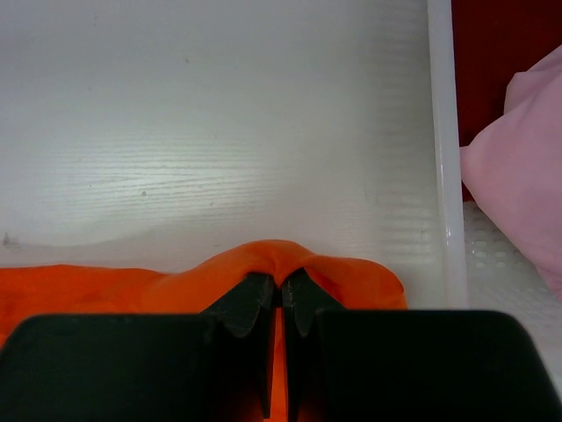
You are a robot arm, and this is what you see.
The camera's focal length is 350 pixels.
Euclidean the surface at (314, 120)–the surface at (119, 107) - 18.6 cm
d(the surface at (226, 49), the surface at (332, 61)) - 10.0 cm
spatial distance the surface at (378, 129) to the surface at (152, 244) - 23.1 cm
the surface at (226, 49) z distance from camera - 32.5 cm
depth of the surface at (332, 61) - 31.7 cm
